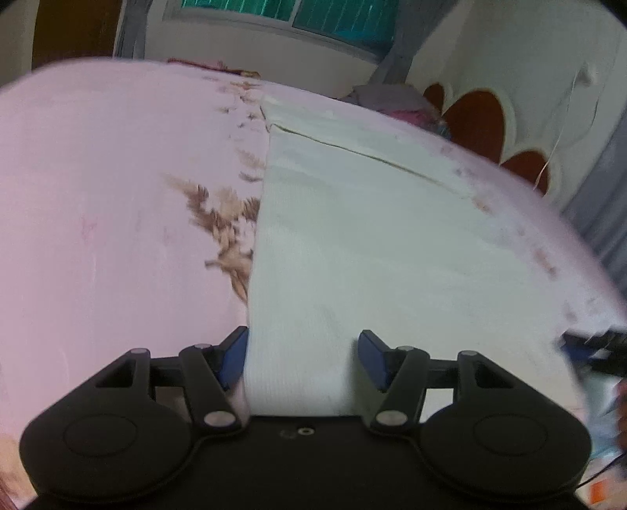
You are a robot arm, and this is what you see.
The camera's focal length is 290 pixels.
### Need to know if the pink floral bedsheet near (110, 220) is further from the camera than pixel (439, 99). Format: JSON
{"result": false}

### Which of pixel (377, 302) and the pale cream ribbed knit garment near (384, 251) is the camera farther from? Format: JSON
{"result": "pale cream ribbed knit garment near (384, 251)"}

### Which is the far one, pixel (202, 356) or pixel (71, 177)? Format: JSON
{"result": "pixel (71, 177)"}

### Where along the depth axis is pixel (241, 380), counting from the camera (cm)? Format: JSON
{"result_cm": 12.9}

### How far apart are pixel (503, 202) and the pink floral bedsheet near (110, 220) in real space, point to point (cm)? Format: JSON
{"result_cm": 73.5}

